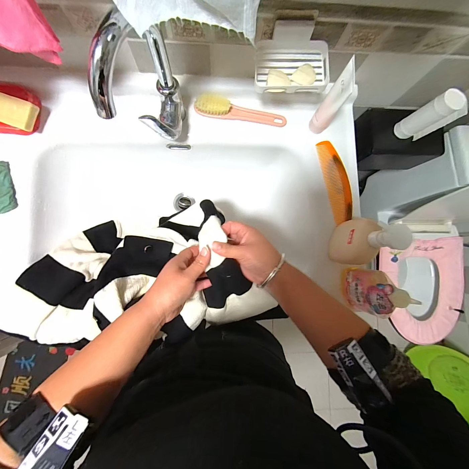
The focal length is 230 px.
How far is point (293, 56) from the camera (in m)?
0.372
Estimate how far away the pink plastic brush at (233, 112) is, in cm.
49.7
